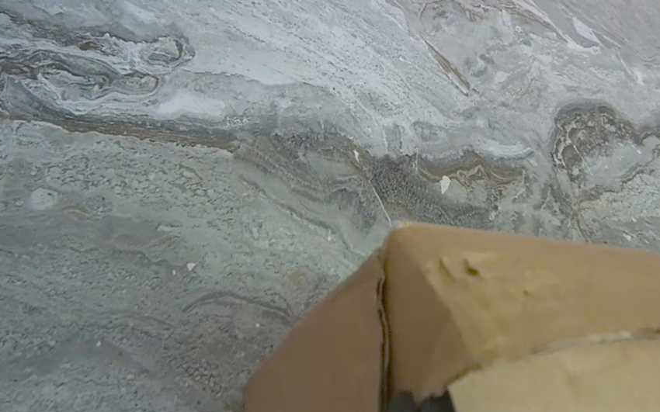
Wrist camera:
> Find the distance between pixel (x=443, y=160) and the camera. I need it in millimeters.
344 millimeters
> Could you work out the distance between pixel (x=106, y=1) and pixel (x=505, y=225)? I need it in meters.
0.274 meters
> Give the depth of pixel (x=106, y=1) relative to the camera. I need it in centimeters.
31.2 centimeters
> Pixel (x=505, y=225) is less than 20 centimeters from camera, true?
Nope
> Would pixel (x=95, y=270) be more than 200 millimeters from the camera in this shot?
Yep
